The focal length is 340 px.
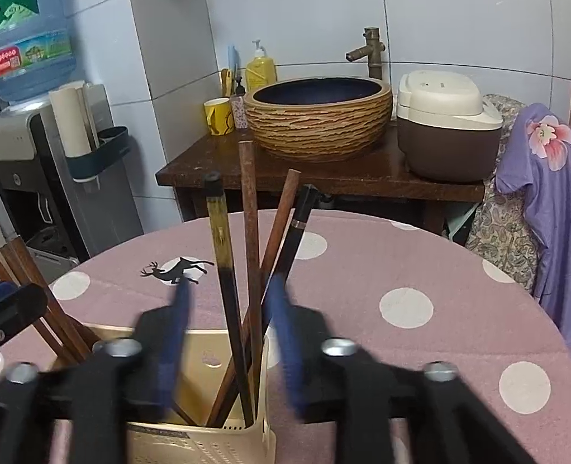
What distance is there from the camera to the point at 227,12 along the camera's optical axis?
3.167 ft

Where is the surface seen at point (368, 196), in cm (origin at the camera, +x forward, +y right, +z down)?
(73.8, 18.3, -7.4)

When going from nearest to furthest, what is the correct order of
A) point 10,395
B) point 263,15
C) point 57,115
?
point 10,395
point 57,115
point 263,15

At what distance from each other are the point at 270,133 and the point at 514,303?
599 millimetres

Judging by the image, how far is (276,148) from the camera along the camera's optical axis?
78.2cm

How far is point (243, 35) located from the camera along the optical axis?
1004 millimetres

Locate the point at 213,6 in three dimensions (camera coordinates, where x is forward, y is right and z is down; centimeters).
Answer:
(96.1, -21.9, -76.1)

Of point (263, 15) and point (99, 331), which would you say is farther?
point (263, 15)

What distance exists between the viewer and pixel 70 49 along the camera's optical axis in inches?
26.97

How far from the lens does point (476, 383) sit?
300 mm

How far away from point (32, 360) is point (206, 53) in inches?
40.14

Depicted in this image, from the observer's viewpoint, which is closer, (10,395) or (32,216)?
(10,395)

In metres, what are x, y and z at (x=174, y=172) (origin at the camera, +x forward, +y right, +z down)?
(0.834, -0.282, -0.151)

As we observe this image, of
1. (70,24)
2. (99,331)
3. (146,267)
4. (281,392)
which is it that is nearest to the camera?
(99,331)

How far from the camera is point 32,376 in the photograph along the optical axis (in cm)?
6.4

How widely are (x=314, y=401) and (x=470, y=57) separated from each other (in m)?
1.13

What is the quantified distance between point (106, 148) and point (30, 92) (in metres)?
0.27

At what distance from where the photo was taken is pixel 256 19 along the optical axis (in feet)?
3.16

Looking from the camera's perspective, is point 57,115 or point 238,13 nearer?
point 57,115

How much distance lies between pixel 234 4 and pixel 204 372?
111.6cm

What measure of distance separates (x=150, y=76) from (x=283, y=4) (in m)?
0.50

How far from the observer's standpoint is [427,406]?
0.07 meters

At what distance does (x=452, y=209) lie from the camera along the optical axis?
0.72 meters
